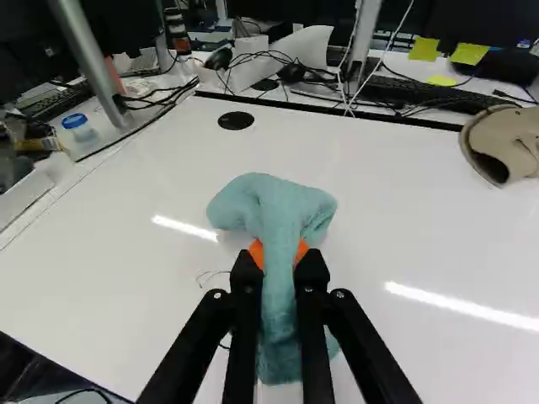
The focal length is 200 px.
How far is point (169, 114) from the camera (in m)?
0.52
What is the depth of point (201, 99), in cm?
56.7
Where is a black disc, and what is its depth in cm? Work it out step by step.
Location: (236, 120)
Opposite edges: (217, 120), (253, 120)
Size in the image = 253 - 217 = 36 px
Real size: about 8.8 cm
Distance from the camera = focal length * real size / size in the image = 200 * 8.8 / 36 = 48.9 cm
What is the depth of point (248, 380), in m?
0.08
